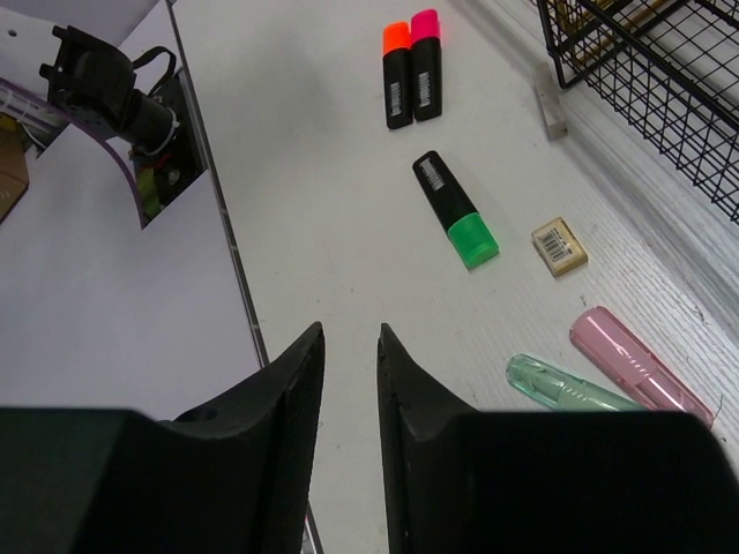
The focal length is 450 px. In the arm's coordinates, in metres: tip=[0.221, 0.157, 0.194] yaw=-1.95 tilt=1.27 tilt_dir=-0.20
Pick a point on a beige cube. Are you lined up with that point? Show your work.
Beige cube: at (559, 246)
Going straight down, the gripper lands at: (495, 389)
Error right in the image: about 0.053 m
Error up in the image: about 0.086 m
Image right, in the arm's axes = (cos(yaw), sin(yaw)) = (cos(-1.95), sin(-1.95)) = (-0.370, -0.929)
Image up, in the arm's axes = (-sin(yaw), cos(yaw)) = (0.929, -0.370)
Move = error right * image right + error up * image up = 0.053 * (-0.370, -0.929) + 0.086 * (0.929, -0.370) = (0.060, -0.081) m
New position = tip + move = (0.221, 0.157) + (0.060, -0.081) = (0.281, 0.076) m
Distance to move = sqrt(0.060^2 + (-0.081)^2) = 0.101 m
Lined up (within 0.02 m)? 0.101 >= 0.02, so no
